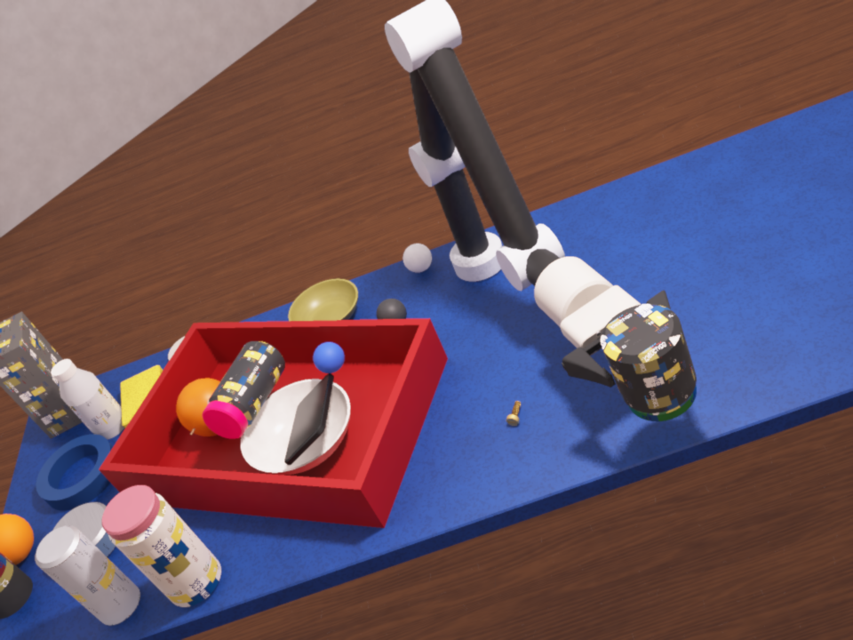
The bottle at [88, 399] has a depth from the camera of 1220 millimetres.
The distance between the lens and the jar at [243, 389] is 1094 millimetres.
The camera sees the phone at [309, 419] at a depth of 1057 millimetres.
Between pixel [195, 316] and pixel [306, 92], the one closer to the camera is pixel [195, 316].
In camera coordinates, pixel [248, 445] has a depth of 1110 millimetres.
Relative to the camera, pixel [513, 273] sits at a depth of 1053 millimetres.
